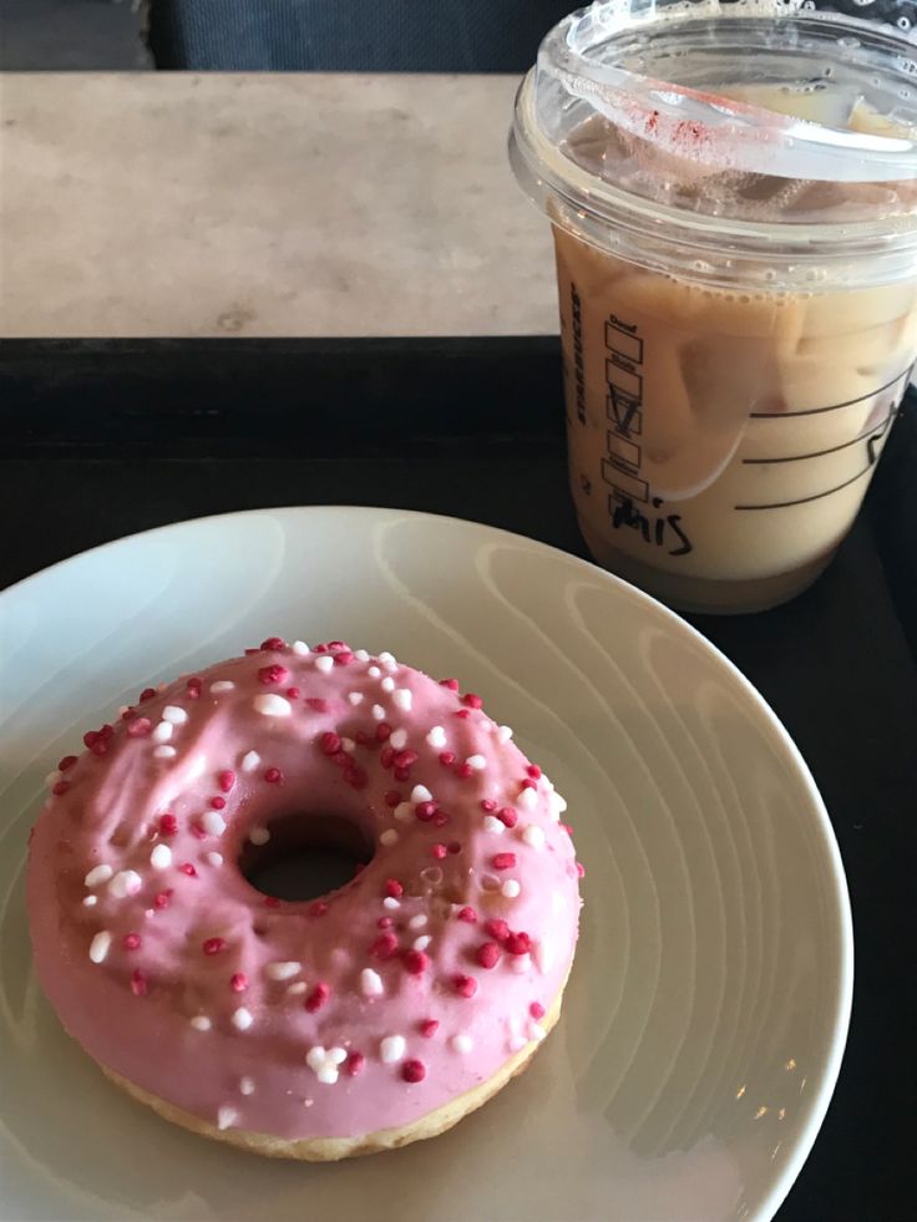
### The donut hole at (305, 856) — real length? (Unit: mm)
Approximately 23 millimeters.

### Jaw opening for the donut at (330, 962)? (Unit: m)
Approximately 0.086 meters.

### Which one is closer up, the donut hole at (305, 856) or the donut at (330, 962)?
The donut.

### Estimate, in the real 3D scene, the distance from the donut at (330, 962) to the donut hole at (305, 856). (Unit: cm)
Approximately 4.4 centimeters.

